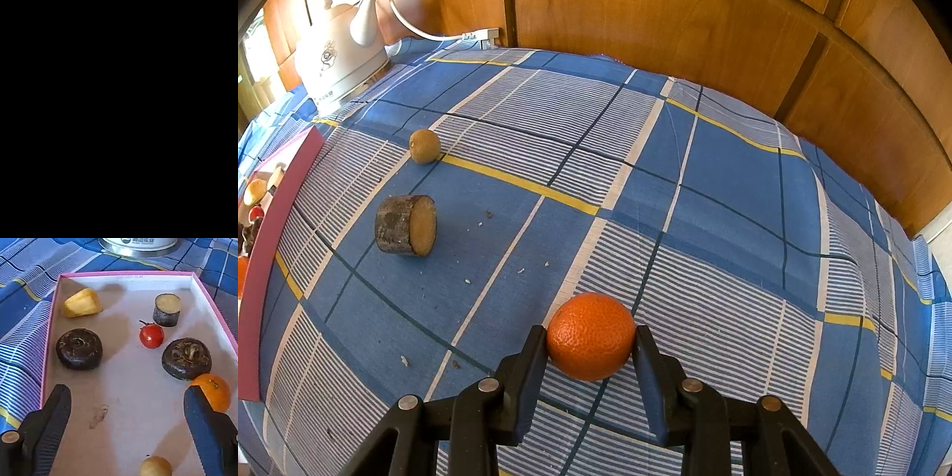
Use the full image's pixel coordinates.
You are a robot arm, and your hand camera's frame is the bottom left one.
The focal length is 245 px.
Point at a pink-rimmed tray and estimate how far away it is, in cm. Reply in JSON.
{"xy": [128, 399], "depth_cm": 21.7}
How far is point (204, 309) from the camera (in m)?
0.300
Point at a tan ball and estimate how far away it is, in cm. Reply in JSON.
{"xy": [155, 470], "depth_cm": 15.2}
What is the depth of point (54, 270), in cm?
36.6
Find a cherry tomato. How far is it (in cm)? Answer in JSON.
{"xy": [151, 336], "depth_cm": 25.0}
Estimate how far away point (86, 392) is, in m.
0.218
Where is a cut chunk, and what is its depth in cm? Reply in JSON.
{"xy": [167, 310], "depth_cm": 27.7}
